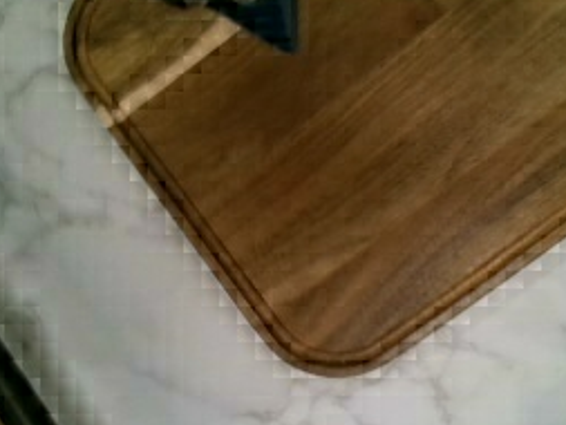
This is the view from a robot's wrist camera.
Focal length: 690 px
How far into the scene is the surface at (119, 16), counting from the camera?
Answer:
Its depth is about 18 in.
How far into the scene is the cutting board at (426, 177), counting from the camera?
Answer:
Its depth is about 16 in.
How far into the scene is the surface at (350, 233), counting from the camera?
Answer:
Its depth is about 16 in.
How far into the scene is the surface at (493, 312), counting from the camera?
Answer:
Its depth is about 16 in.
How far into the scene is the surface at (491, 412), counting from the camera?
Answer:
Its depth is about 16 in.
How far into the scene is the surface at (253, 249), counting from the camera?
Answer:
Its depth is about 17 in.
